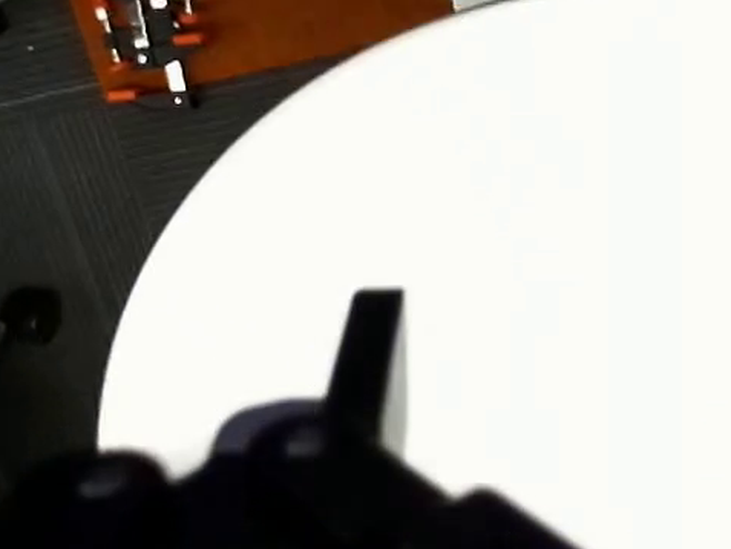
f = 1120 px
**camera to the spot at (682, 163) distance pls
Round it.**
49 cm.

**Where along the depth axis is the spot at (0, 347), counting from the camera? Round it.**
152 cm.

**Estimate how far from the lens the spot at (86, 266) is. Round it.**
152 cm.

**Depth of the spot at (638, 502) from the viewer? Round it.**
57 cm.

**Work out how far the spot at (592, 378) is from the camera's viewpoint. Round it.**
55 cm.

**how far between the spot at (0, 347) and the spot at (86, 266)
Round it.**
15 cm.

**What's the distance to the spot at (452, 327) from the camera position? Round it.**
55 cm.

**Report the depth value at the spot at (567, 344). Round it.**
54 cm.

